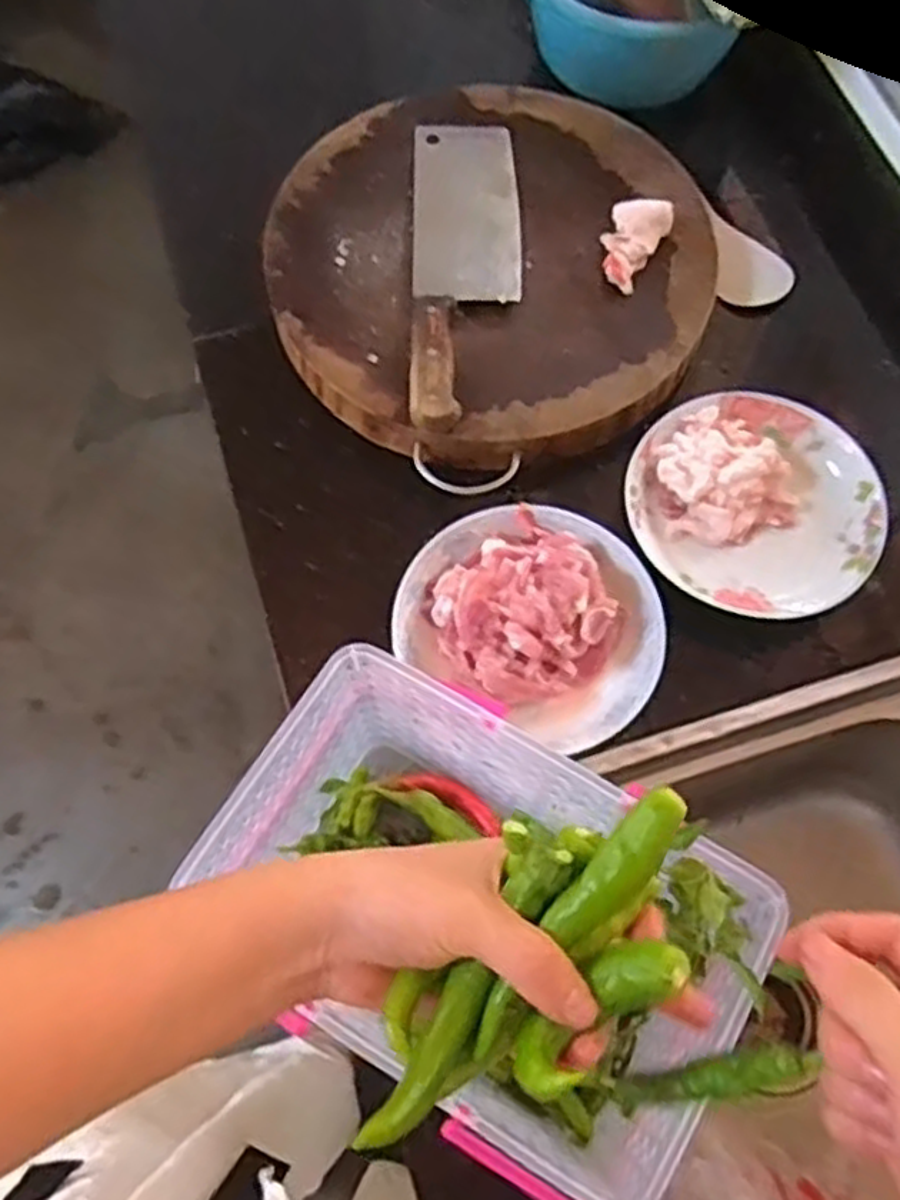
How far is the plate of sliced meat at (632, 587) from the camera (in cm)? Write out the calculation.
Edges: (418, 550), (656, 688)
True size ~ 18.3 cm
Size in the image = sqrt((656 - 418)**2 + (688 - 550)**2) = 275 px
Focal length ~ 950 px
Distance from the camera = focal length * true size / size in the image = 950 * 18.3 / 275 = 63.2 cm
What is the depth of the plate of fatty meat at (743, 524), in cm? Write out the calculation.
Edges: (623, 504), (887, 504)
True size ~ 18.7 cm
Size in the image = 887 - 623 = 264 px
Distance from the camera = focal length * true size / size in the image = 950 * 18.7 / 264 = 67.3 cm
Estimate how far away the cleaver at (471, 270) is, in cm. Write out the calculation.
Edges: (460, 126), (454, 425)
True size ~ 22.9 cm
Size in the image = sqrt((460 - 454)**2 + (425 - 126)**2) = 299 px
Distance from the camera = focal length * true size / size in the image = 950 * 22.9 / 299 = 72.8 cm
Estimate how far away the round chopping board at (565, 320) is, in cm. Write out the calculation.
Edges: (263, 276), (718, 276)
True size ~ 35.9 cm
Size in the image = 718 - 263 = 455 px
Distance from the camera = focal length * true size / size in the image = 950 * 35.9 / 455 = 75.0 cm
